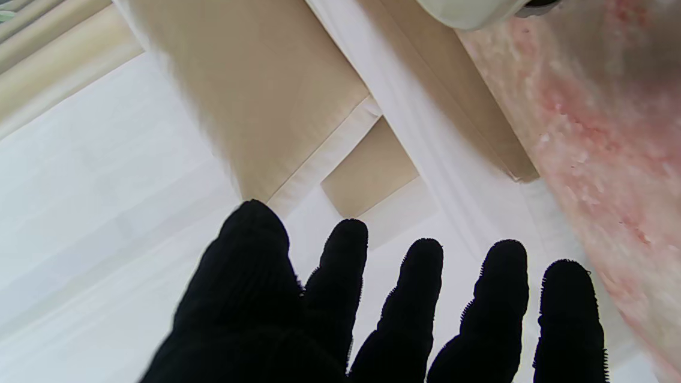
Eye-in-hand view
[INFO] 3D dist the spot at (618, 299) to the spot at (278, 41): 55.0 centimetres
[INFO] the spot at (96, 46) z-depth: 51.3 centimetres
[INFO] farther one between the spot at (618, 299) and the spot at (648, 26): the spot at (618, 299)
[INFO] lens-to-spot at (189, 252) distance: 46.4 centimetres
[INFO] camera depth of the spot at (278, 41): 44.9 centimetres
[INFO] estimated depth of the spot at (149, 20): 45.8 centimetres
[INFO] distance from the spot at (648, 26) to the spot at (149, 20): 53.2 centimetres
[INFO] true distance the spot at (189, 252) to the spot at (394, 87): 35.6 centimetres
